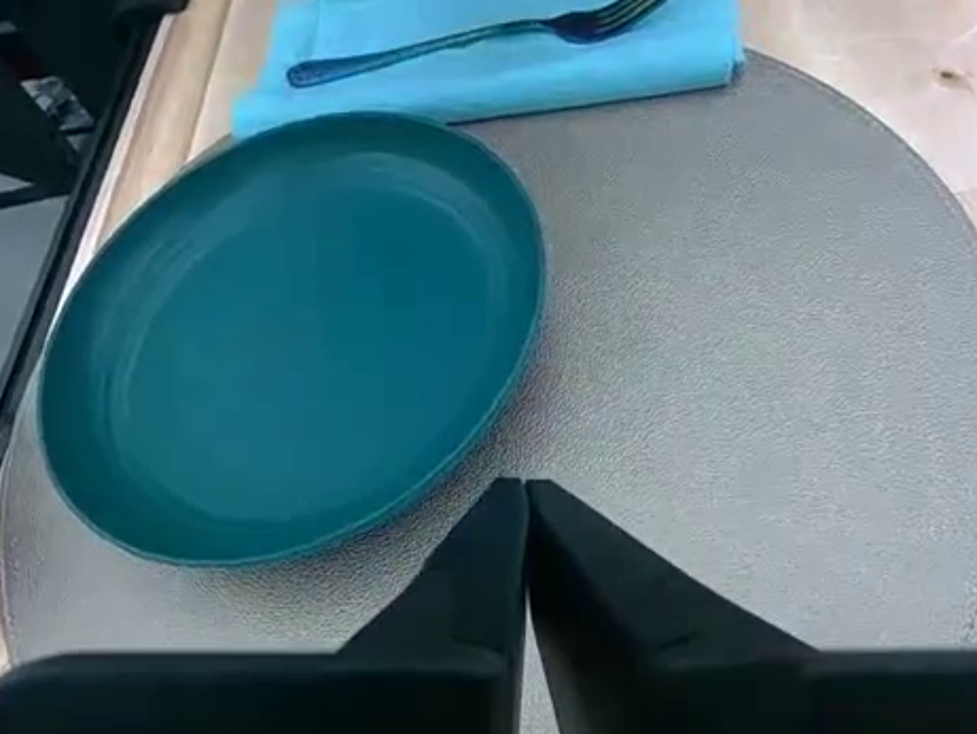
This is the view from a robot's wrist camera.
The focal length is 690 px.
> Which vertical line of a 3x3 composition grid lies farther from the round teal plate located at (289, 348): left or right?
right
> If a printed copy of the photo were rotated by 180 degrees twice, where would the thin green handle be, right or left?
left
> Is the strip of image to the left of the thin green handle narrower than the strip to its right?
yes
